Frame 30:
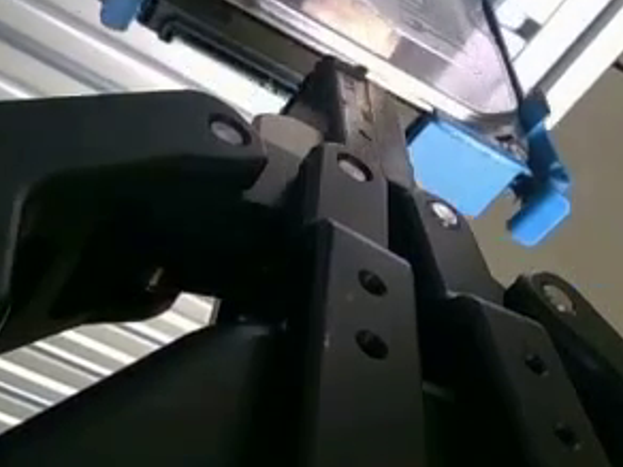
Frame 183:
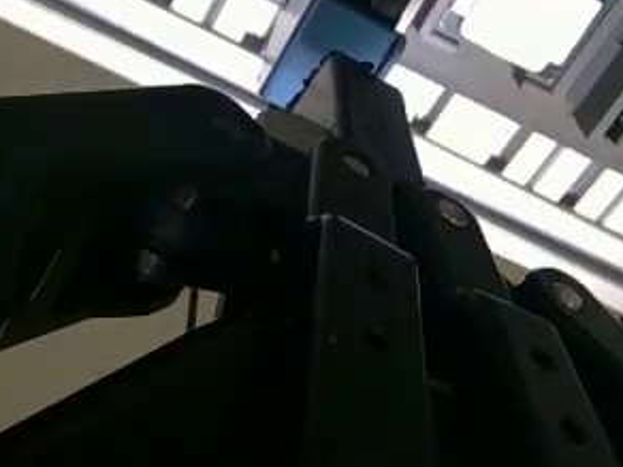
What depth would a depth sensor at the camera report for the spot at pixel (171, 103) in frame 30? Approx. 11.1 cm.
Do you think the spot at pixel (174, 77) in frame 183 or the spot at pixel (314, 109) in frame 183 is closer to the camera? The spot at pixel (314, 109) in frame 183.
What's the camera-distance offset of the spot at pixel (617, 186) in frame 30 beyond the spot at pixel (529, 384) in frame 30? Approx. 126.9 cm.
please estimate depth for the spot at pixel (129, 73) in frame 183 Approx. 34.8 cm.
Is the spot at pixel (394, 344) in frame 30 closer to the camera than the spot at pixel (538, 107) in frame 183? Yes.
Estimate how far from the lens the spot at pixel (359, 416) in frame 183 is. Approx. 7.6 cm.
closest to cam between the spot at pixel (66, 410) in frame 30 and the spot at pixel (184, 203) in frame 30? The spot at pixel (66, 410) in frame 30.
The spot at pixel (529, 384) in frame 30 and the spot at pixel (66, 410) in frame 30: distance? Approx. 4.7 cm.
